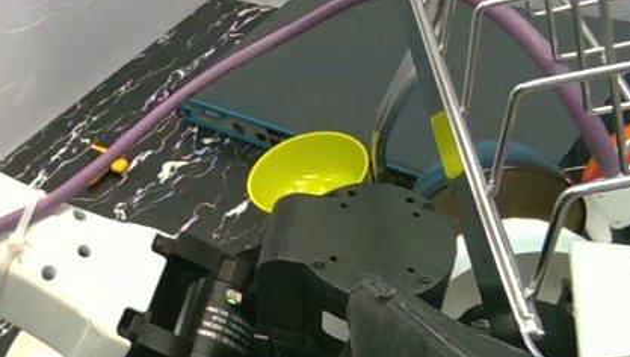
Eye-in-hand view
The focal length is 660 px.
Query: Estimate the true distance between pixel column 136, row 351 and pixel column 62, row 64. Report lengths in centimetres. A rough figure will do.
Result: ~74 cm
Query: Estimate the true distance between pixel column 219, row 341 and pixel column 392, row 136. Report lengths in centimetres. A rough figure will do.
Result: ~42 cm
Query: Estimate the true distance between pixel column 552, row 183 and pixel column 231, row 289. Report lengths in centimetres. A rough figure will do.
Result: ~26 cm
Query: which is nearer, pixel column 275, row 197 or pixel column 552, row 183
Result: Pixel column 552, row 183
